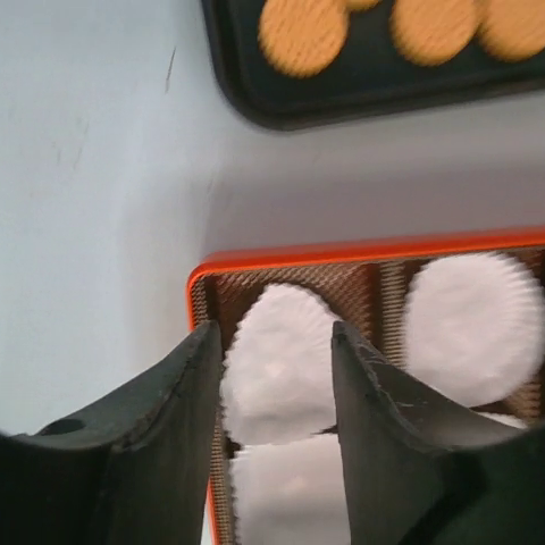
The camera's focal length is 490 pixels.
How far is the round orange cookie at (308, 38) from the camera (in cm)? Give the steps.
Real span ≈ 4.8 cm
Edge pixels: (259, 38), (344, 38)
Span in the image = 344 - 259 = 85 px
Distance = focal length · real span / span in the image = 490 · 4.8 / 85 = 27.7 cm
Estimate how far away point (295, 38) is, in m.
0.272
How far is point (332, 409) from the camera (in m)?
0.305
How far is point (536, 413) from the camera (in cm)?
30.2
